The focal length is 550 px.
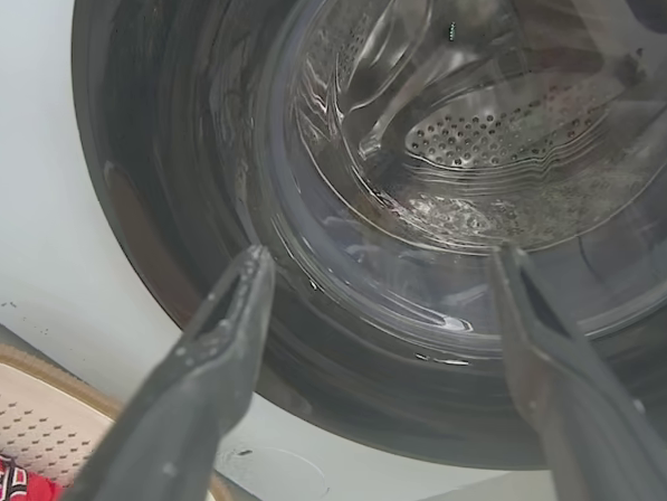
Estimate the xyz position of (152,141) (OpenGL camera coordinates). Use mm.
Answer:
(-106, 65, -334)

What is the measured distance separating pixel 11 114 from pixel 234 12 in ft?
0.622

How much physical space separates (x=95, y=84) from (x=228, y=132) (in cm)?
7.5

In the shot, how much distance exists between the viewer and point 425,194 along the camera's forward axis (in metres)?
0.400

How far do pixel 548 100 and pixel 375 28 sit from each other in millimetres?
119

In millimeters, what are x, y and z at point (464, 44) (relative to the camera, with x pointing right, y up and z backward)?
(80, 127, -326)

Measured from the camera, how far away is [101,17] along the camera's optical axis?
0.290 meters

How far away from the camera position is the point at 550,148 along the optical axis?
0.359 meters

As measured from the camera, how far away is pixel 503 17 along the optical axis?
1.013 feet

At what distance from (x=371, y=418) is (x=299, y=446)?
16.3 cm

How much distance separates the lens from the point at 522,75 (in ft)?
1.089

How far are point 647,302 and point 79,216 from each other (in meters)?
0.409

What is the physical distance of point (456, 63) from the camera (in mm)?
335

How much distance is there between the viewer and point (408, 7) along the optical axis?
0.310m

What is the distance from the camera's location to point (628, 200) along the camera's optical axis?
354mm

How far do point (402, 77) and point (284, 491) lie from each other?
487 mm

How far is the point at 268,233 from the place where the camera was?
0.388m

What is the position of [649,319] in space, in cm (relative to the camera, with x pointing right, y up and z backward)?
(21.3, -4.7, -35.1)
